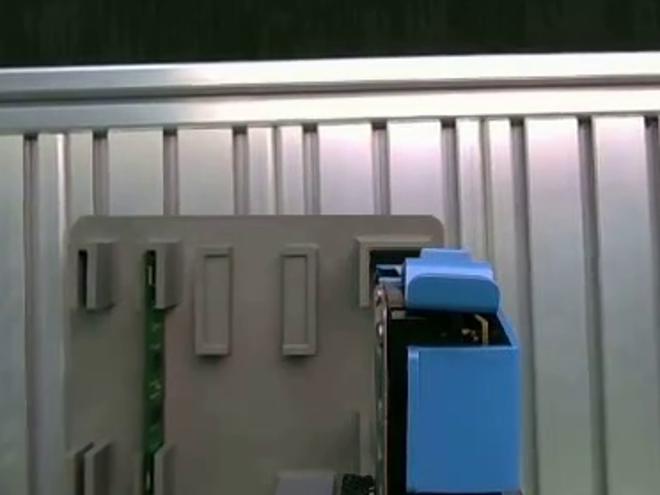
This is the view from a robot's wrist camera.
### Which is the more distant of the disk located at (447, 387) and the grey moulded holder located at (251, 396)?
grey moulded holder

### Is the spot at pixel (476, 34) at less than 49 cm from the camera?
no

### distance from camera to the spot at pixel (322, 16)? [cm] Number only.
121.8

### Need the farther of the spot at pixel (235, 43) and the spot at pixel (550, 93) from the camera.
spot at pixel (235, 43)

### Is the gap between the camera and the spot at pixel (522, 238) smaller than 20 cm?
no

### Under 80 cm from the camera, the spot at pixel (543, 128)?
yes

